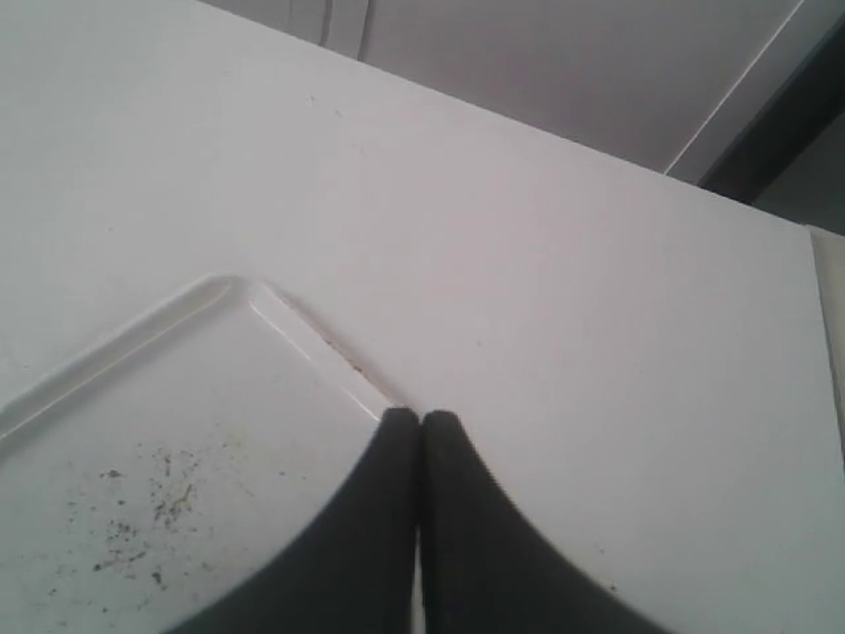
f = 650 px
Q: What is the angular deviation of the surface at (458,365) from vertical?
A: roughly 90 degrees
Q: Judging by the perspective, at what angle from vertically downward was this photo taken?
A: roughly 36 degrees
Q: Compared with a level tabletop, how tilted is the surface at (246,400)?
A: roughly 0 degrees
